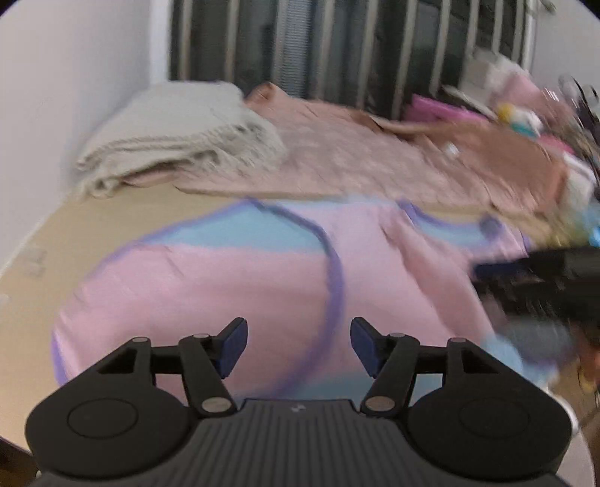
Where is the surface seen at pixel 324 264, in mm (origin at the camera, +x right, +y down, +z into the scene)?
(22, 9, 259)

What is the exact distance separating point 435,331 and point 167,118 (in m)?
0.463

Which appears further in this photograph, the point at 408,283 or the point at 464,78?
the point at 464,78

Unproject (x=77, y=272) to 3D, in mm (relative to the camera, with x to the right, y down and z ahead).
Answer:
(-227, 18, 219)

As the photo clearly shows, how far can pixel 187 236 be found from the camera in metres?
0.278

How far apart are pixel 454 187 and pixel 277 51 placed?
1.997 ft

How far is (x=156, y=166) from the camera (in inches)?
15.27

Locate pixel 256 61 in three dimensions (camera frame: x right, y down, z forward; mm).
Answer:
(-130, -579, 688)

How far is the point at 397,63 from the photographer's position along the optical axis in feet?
2.375

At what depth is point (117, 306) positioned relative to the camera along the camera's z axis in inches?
7.67

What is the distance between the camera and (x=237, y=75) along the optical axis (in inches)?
27.67

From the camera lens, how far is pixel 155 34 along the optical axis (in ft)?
1.944

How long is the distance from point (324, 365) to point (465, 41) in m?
1.134

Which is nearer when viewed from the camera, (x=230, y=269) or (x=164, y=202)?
(x=230, y=269)

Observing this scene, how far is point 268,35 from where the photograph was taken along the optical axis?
25.09 inches

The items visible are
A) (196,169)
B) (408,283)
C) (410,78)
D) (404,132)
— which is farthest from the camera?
(410,78)

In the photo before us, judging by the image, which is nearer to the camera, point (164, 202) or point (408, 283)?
point (408, 283)

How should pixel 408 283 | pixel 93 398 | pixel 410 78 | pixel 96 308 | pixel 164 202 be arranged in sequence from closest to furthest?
pixel 93 398
pixel 96 308
pixel 408 283
pixel 164 202
pixel 410 78

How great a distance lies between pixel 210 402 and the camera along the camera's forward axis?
0.060 m

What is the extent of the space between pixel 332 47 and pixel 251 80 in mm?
302

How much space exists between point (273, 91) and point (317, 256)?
2.040 ft

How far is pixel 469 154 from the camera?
57.6 cm

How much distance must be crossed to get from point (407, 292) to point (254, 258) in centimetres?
14.2
